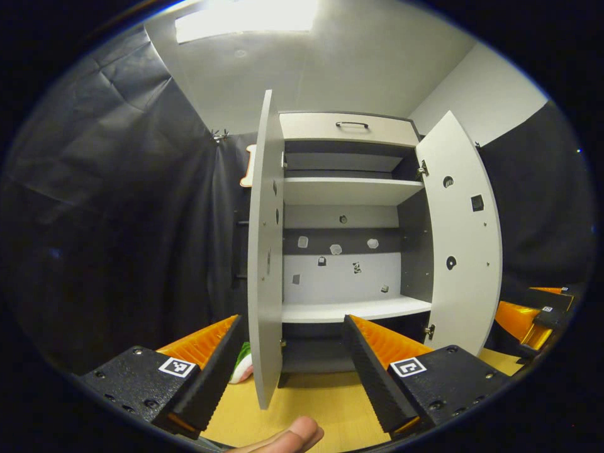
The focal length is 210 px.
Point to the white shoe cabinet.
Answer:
(348, 189)

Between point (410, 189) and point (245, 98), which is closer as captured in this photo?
point (410, 189)

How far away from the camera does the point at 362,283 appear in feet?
2.505

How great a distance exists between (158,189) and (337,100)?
2054 mm

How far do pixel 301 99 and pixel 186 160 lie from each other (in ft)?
5.513

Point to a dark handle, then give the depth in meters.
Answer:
(352,124), 0.574 meters

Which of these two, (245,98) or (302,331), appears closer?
(302,331)

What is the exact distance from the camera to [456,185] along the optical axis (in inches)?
15.09

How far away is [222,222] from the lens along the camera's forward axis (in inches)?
37.16

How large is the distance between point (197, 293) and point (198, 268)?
0.133 metres

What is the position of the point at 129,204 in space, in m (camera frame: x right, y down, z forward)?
(-0.498, -0.077, 0.420)

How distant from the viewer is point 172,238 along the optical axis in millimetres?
652

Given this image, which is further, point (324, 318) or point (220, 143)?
point (220, 143)

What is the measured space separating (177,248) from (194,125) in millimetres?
639

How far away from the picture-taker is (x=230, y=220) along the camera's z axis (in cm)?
94.6

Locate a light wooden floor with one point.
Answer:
[319, 402]

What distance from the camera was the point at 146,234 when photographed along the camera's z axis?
506 mm

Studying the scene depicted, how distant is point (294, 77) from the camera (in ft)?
4.735

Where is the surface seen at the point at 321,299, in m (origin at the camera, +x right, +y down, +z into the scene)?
(0.081, 0.332, 0.754)

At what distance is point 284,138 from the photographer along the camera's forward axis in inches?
22.23
